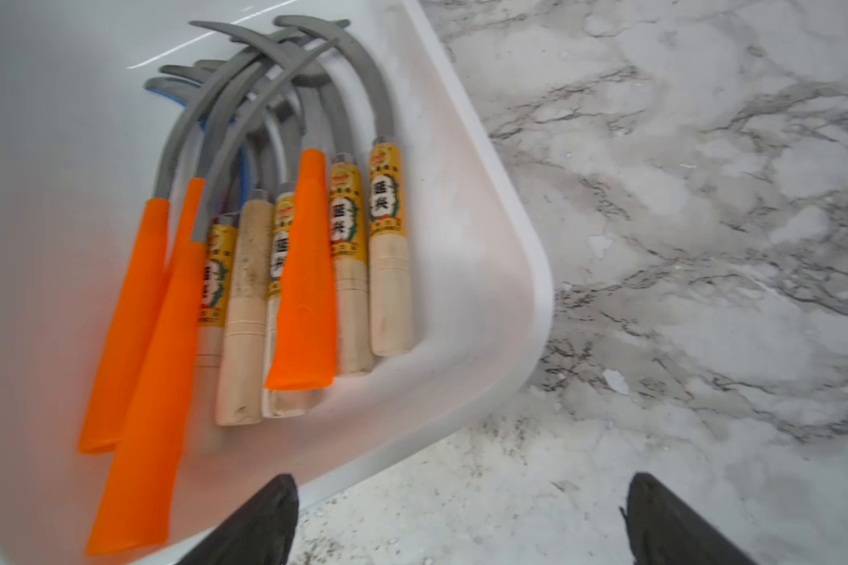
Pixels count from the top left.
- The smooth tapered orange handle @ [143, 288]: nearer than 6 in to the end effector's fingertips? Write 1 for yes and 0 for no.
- 0
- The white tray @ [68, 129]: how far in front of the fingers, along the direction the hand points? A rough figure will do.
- Around 8 in to go.
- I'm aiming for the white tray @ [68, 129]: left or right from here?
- Going by the photo, left.
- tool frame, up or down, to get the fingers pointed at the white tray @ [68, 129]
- It's up.
